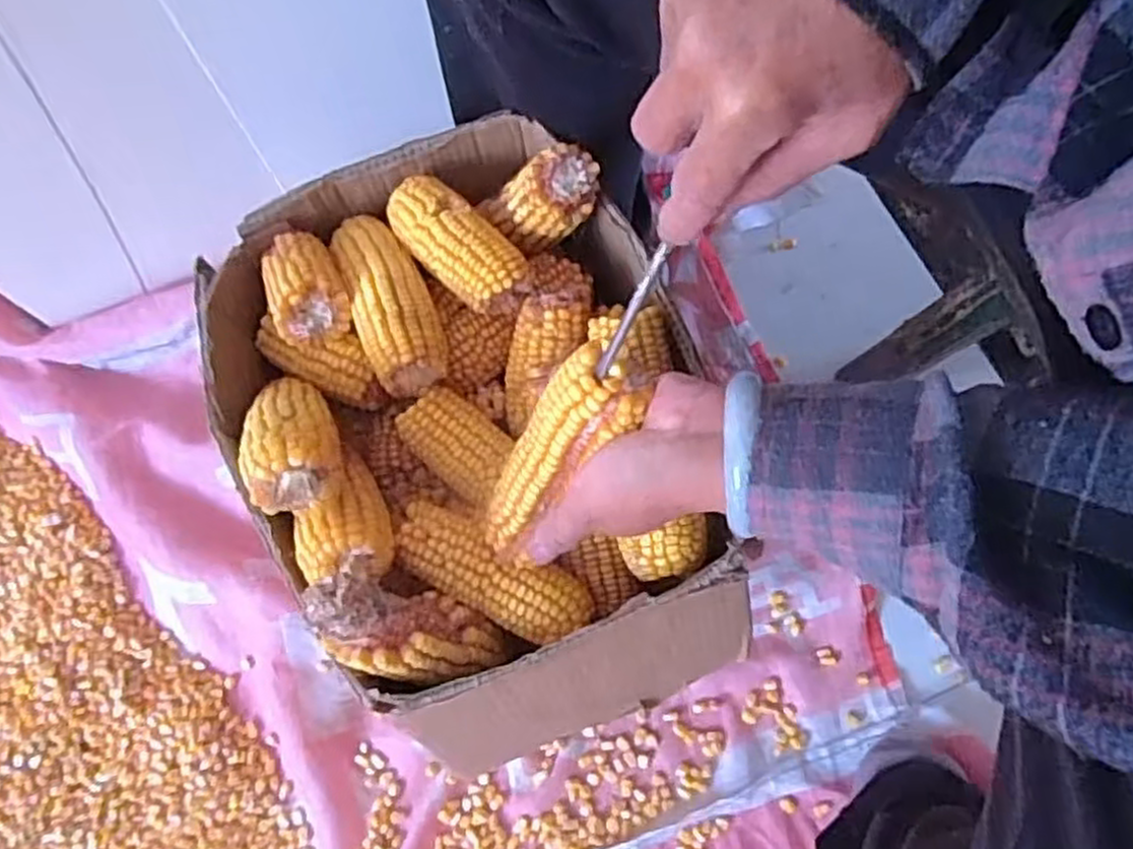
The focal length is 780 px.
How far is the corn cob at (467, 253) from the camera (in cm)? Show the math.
Edges: (395, 188), (517, 306)
Real size ≈ 10.8 cm
Apparent size = √((517 - 395)² + (306 - 188)²) = 170 px
Depth = focal length · real size / apparent size = 780 · 10.8 / 170 = 49.6 cm
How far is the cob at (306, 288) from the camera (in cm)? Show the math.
Edges: (306, 232), (306, 343)
Real size ≈ 7.0 cm
Apparent size = 343 - 232 = 111 px
Depth = focal length · real size / apparent size = 780 · 7.0 / 111 = 49.2 cm
